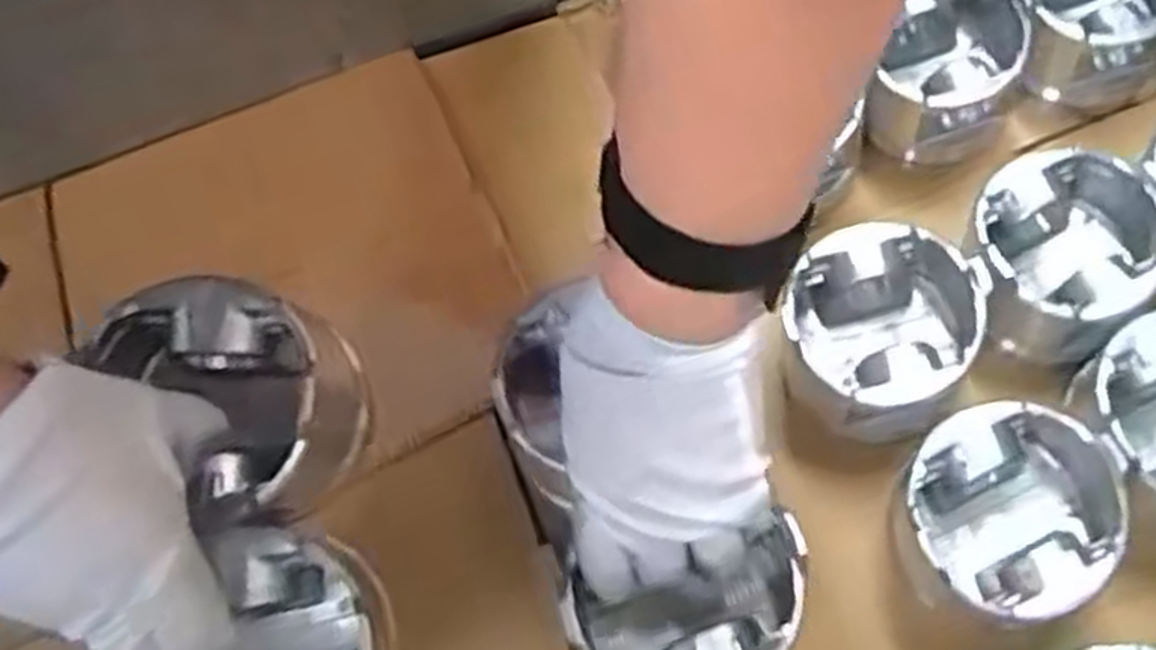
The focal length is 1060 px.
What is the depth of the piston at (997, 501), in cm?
51.8
